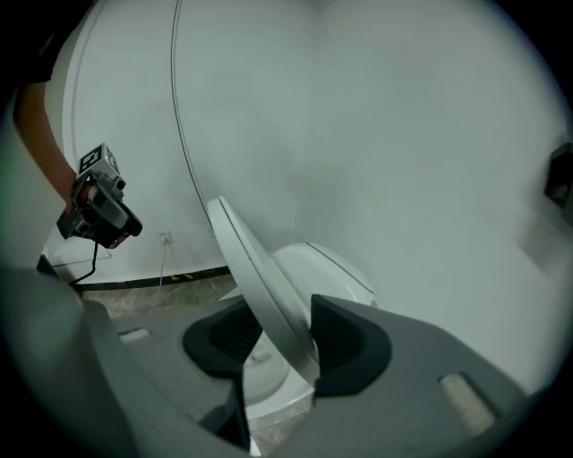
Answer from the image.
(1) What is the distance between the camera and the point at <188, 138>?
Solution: ~516 millimetres
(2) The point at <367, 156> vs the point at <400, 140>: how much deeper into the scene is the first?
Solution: ~132 millimetres
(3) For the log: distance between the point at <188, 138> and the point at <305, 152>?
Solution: ~691 millimetres
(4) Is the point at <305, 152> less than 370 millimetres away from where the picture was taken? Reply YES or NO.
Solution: NO
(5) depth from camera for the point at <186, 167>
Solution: ~584 millimetres
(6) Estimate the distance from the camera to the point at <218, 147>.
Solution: ~608 millimetres
